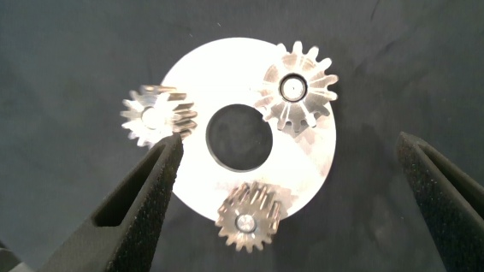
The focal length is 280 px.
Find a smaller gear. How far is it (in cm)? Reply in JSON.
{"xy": [160, 115], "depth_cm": 18.3}
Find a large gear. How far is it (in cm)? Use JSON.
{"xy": [295, 92], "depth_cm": 15.9}
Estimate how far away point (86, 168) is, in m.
0.238
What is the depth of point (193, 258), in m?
0.241
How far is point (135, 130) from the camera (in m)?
0.187
